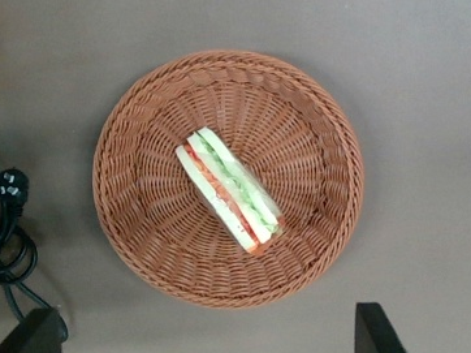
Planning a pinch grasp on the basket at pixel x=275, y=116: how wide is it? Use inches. 11.5 inches
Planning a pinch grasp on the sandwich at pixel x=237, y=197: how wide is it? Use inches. 2.0 inches
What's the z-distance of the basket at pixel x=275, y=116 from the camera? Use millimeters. 577 millimeters
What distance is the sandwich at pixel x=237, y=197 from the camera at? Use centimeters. 51.2 centimeters
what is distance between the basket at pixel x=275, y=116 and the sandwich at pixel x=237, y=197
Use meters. 0.114 meters
